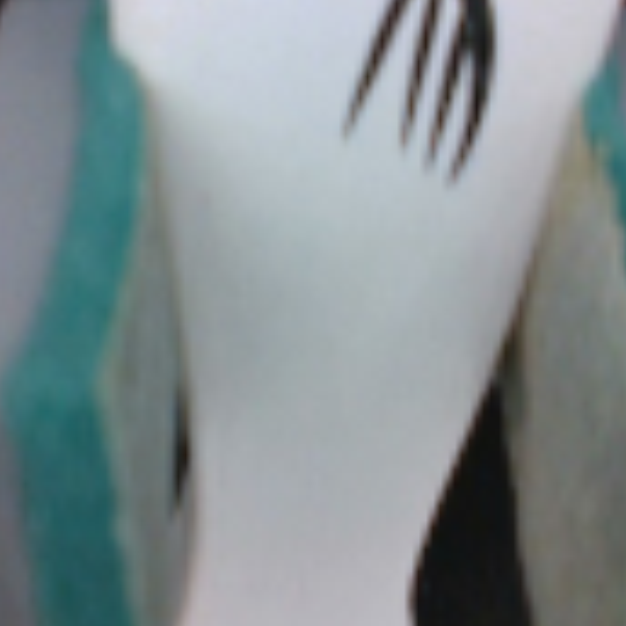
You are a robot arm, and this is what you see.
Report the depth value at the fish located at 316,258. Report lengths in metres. 0.070 m
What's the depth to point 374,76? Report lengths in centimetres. 6.4 cm
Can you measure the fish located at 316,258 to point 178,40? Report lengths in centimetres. 1.7 cm
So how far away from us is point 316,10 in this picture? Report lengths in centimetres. 6.1 cm
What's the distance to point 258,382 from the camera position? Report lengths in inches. 3.0 in
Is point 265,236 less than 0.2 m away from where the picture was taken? yes
